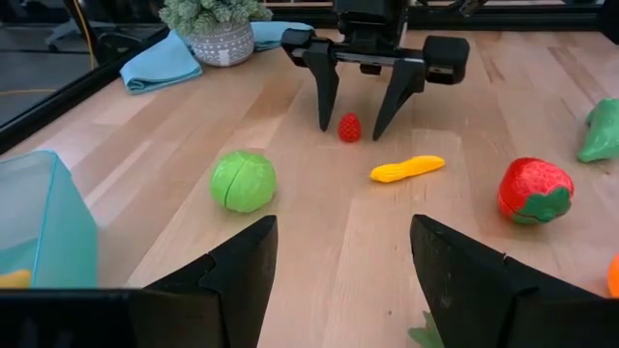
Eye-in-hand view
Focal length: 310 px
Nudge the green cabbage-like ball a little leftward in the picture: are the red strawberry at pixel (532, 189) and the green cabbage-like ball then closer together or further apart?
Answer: further apart
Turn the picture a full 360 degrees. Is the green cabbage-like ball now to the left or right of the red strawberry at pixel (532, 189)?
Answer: left
